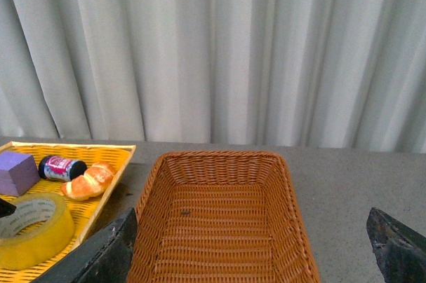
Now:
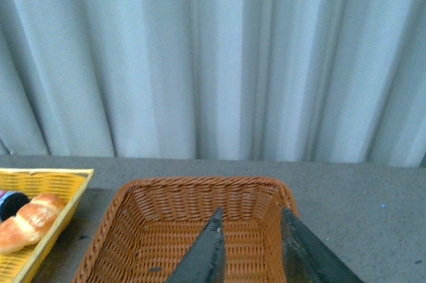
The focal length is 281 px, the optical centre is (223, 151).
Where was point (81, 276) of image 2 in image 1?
[139, 207]
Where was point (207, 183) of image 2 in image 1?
[222, 155]
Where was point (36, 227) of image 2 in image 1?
[99, 182]
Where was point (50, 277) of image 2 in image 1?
[109, 218]
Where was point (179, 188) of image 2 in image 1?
[201, 158]
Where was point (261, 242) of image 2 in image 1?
[263, 198]
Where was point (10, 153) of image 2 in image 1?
[61, 137]
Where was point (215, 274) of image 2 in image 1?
on the gripper
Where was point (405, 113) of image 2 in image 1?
[380, 107]
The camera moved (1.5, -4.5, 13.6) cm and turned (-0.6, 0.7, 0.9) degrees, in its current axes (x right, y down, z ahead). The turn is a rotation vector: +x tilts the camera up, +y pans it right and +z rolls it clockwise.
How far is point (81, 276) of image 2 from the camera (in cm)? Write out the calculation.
In image 1: (139, 207)
Lens distortion: small
Without the rotation = (139, 207) rotated by (0.6, -0.7, -0.9) degrees = (136, 205)
Disparity in y = 205 - 276 = -71 px
Pixels from centre = 205 - 151 = 54 px
Depth = (focal length × move down - pixels from centre × move ahead) / disparity = (281 × (-4.5) - 54 × 13.6) / (-71) = (-1264.5 - 734.4) / (-71) = -1998.9 / (-71) = 28.2 cm
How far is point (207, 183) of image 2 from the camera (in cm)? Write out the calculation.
In image 1: (222, 155)
Lens distortion: small
Without the rotation = (222, 155) rotated by (0.6, -0.7, -0.9) degrees = (219, 152)
Disparity in y = 152 - 183 = -31 px
Pixels from centre = 152 - 151 = 1 px
Depth = (focal length × move down - pixels from centre × move ahead) / disparity = (281 × (-4.5) - 1 × 13.6) / (-31) = (-1264.5 - 13.6) / (-31) = -1278.1 / (-31) = 41.2 cm
